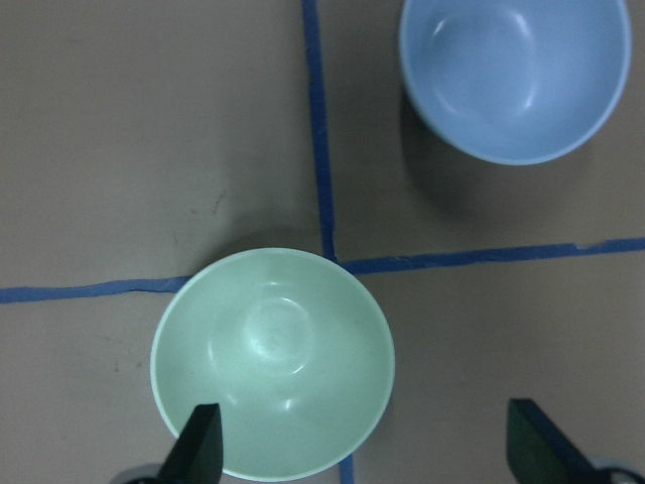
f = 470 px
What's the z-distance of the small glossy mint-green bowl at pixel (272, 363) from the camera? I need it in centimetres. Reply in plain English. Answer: The camera is 31.9 centimetres from the small glossy mint-green bowl at pixel (272, 363).
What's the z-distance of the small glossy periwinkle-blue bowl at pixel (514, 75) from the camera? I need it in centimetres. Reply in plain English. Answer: The camera is 30.8 centimetres from the small glossy periwinkle-blue bowl at pixel (514, 75).
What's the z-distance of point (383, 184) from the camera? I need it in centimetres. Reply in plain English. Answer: The camera is 31.9 centimetres from point (383, 184).
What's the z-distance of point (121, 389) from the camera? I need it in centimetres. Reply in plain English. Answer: The camera is 31.5 centimetres from point (121, 389).
